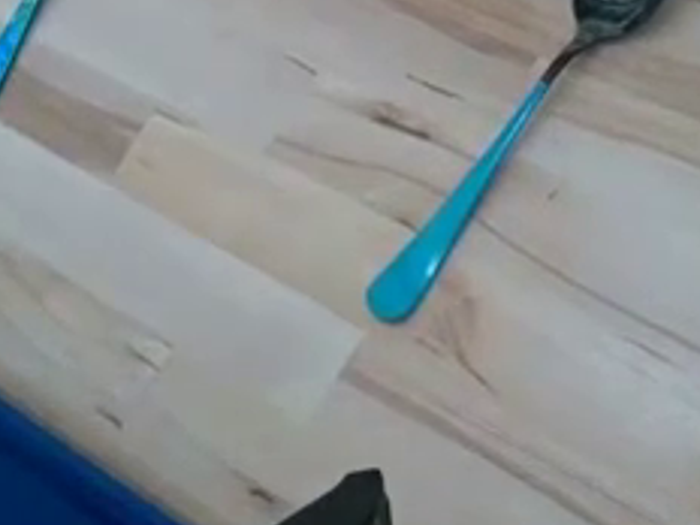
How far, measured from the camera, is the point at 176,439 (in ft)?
1.310

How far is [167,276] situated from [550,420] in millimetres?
179

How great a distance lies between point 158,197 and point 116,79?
0.234 ft

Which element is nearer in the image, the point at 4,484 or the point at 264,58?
the point at 4,484

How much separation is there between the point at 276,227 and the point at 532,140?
0.112m

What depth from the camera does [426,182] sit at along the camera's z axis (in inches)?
15.79

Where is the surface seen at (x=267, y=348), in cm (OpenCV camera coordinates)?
(-3.1, 3.5, 40.0)

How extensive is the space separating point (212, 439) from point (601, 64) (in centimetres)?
21.4

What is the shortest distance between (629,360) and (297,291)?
138mm

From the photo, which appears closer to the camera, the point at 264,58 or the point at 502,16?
the point at 502,16

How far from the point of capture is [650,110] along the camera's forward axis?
1.230 ft

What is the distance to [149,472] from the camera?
399mm

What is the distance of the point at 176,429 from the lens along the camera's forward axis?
1.316 feet

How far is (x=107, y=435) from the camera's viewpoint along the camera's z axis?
413mm

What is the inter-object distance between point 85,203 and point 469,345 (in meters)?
0.196

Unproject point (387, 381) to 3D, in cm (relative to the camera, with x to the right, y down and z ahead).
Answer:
(1.5, 4.5, 37.4)

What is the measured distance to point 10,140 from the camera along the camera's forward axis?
499 millimetres

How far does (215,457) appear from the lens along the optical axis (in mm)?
390

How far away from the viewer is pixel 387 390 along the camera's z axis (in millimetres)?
372

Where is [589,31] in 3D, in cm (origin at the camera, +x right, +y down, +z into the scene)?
(9.6, -9.2, 39.1)
